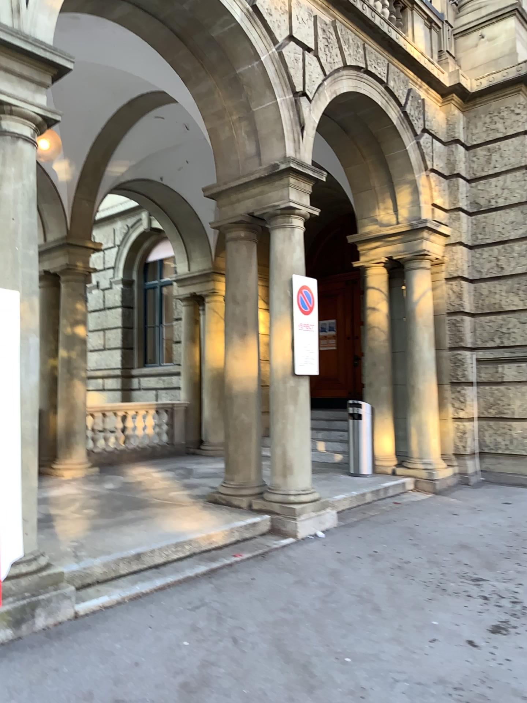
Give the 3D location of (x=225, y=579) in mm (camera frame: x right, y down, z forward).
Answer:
(-278, 1757, 4359)

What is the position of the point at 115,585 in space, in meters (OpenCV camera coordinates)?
(-1.05, 1.72, 4.16)

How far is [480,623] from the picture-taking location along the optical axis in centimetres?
359

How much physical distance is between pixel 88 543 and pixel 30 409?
1469 mm

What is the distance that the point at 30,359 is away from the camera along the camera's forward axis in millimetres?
3732

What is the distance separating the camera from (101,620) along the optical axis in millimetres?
3662

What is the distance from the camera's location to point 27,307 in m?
3.73

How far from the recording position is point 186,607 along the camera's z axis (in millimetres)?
3869

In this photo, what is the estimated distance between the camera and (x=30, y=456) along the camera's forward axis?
3.72 m

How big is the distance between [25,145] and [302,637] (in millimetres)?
3573

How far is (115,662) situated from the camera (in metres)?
3.19

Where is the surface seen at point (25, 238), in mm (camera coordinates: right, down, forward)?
(-1539, -679, 3783)

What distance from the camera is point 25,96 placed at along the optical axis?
389cm

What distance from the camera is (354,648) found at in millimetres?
3320
